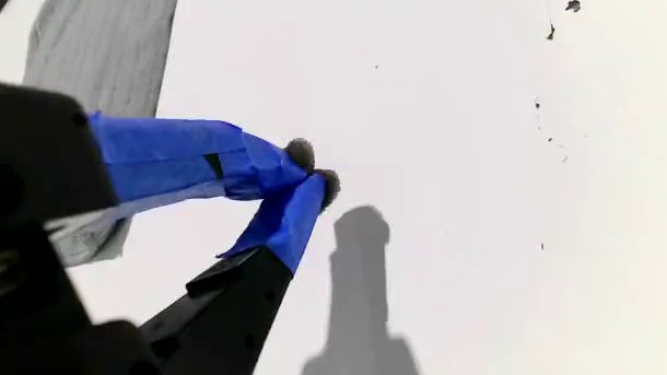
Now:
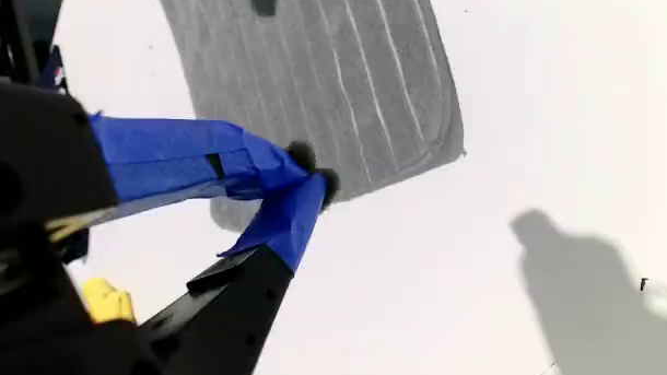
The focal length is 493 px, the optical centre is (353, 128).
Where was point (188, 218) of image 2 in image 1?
out of view
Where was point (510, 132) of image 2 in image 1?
[138, 231]
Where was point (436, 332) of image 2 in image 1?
out of view
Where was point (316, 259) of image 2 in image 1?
out of view
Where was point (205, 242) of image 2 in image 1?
out of view
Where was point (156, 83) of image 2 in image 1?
out of view
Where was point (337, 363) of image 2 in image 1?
out of view
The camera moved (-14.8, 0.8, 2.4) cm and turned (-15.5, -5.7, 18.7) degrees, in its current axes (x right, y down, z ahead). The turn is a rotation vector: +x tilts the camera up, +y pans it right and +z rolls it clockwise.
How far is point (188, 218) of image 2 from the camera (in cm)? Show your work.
Same point in image 1: out of view, so can't triangulate
Estimated depth: about 49.0 cm
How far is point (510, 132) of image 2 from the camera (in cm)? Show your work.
Same point in image 1: (138, 231)
Lens distortion: small
Corrected for the turn = (138, 231) rotated by (15.5, 5.7, -18.7) degrees = (220, 148)
Shift in x = 220 - 510 = -290 px
Pixels from centre = 220 - 353 = -133 px
Depth = (focal length * move right - pixels from centre * move ahead) / shift = (493 * (-14.8) - (-133) * 2.4) / (-290) = (-7296.4 - (-319.2)) / (-290) = -6977.2 / (-290) = 24.1 cm
